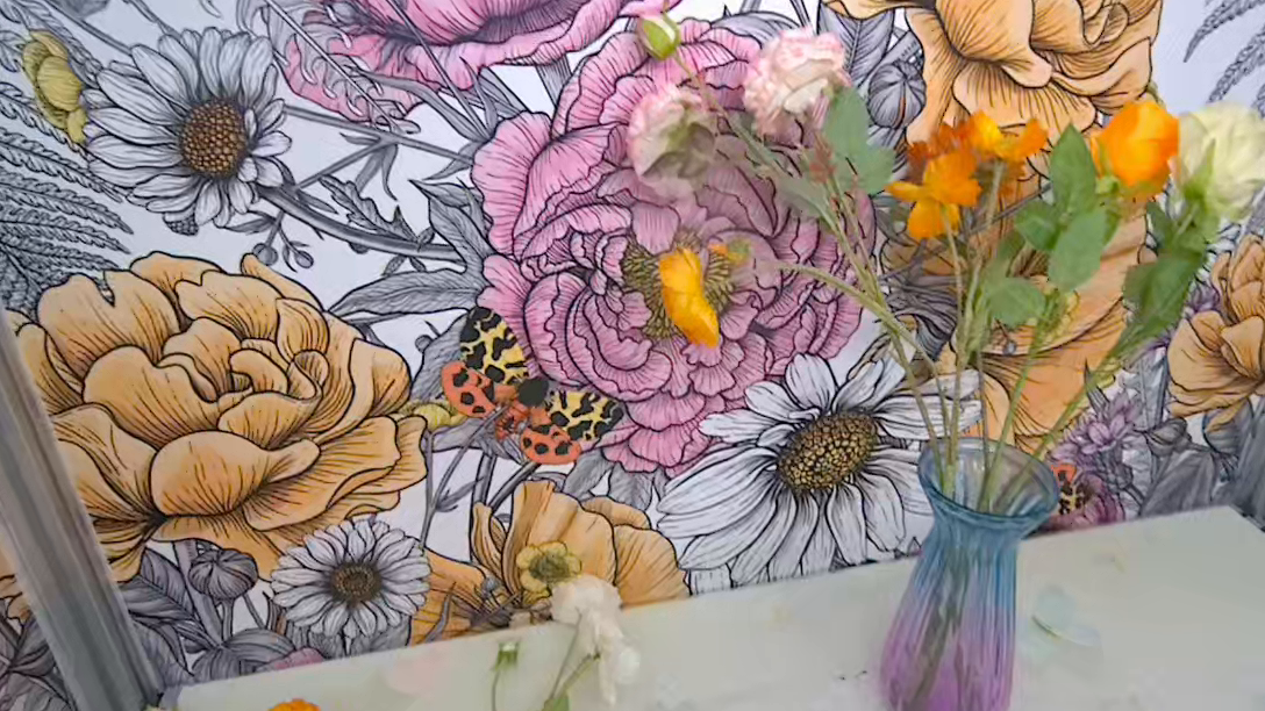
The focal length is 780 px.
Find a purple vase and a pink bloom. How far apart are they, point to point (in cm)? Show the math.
Purple vase: pixel (930, 640), depth: about 61.2 cm
Pink bloom: pixel (581, 218), depth: about 61.7 cm
Offset across the image: about 41.3 cm
Depth offset = 61.7 - 61.2 = 0.5 cm
Distance = sqrt(offset across the image^2 + depth offset^2) = sqrt(41.3^2 + 0.5^2) = 41.3 cm
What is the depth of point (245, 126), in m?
0.53
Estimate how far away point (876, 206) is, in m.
0.68
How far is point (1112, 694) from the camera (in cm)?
69.0
